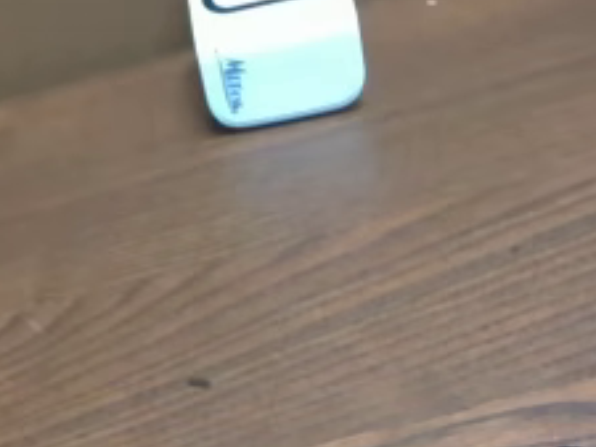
Looking through the camera, the surface at [316, 440] is about 31.3 cm away.
Seen from the camera, the surface at [504, 427] lies at a depth of 31.0 cm.
Of the two, the surface at [539, 387] and the surface at [499, 173], the one nearest the camera is the surface at [539, 387].
In camera coordinates, the surface at [27, 437] has a depth of 32.6 cm.
